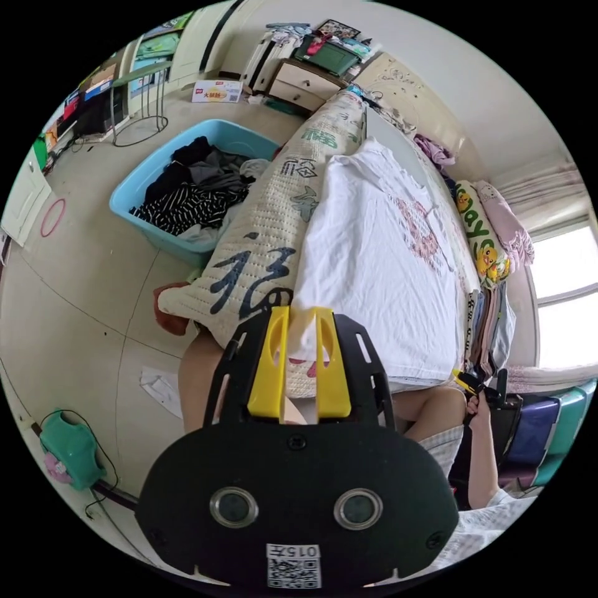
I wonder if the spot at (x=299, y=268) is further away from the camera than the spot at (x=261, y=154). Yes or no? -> no
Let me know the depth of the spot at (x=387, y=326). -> 226 mm
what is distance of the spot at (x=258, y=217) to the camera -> 197 mm
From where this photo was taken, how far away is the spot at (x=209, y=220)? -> 430 mm
